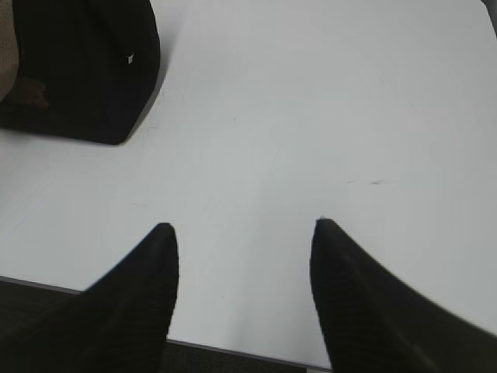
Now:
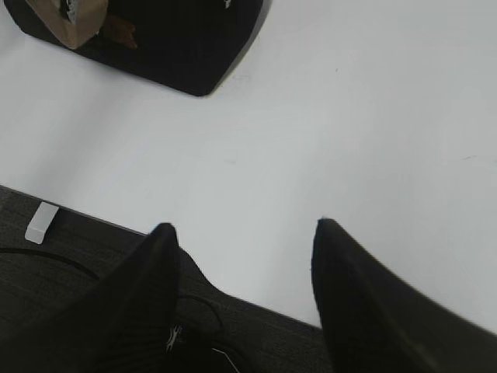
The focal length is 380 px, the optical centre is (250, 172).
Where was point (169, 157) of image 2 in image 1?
[86, 206]
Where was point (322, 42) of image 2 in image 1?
[221, 91]
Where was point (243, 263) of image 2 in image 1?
hidden
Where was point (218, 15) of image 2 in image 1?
[123, 73]
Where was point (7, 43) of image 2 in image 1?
out of view
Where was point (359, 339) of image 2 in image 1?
on the gripper
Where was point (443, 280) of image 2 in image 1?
hidden
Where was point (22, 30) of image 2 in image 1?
out of view
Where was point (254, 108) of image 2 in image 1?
[166, 152]
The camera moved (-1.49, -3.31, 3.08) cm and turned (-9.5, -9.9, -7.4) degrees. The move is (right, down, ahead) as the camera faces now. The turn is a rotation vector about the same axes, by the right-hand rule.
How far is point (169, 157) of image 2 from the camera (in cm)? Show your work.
Match in image 1: (86, 206)
Lens distortion: small
With the camera's turn undone = (86, 206) rotated by (9.5, 9.9, 7.4) degrees = (160, 127)
Parallax in y = 127 − 157 = -30 px
Pixels from centre = 127 − 172 = -45 px
Depth = (focal length × move down − pixels from centre × move ahead) ÷ parallax = (380 × (-3.31) − (-45) × 3.08) ÷ (-30) = (-1257.8 − (-138.6)) ÷ (-30) = -1119.2 ÷ (-30) = 37.3 cm
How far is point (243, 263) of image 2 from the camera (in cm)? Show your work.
Match in image 1: hidden, so can't triangulate
Estimated depth ≈ 31.5 cm
